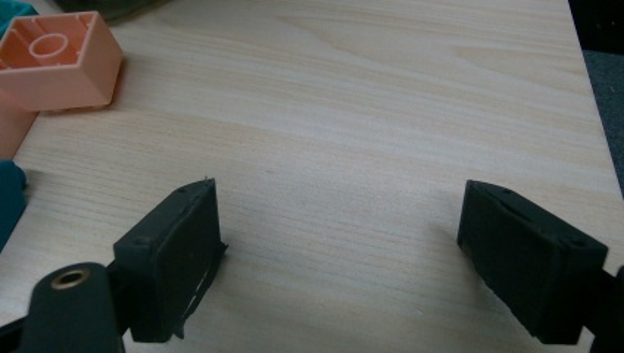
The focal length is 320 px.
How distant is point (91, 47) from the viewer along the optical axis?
118 mm

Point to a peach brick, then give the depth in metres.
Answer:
(58,62), 0.116 metres

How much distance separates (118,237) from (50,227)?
0.079 feet

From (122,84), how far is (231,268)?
0.322ft

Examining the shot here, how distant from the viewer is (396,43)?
0.495ft

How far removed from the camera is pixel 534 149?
0.397ft

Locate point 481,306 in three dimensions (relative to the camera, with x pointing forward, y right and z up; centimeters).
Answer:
(9.3, 5.0, -3.8)

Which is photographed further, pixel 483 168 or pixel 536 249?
pixel 483 168

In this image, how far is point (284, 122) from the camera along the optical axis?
12.8 cm

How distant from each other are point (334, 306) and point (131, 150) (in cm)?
9.4

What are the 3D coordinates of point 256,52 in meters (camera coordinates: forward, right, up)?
(0.148, -0.025, 0.058)

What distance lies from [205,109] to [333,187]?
63 millimetres

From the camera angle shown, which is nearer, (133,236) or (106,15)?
(133,236)

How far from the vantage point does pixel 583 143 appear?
4.81 inches

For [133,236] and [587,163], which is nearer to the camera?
[133,236]

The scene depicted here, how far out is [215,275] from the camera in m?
0.098

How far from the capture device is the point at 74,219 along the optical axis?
10.7cm

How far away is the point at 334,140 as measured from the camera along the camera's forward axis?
12.3 cm
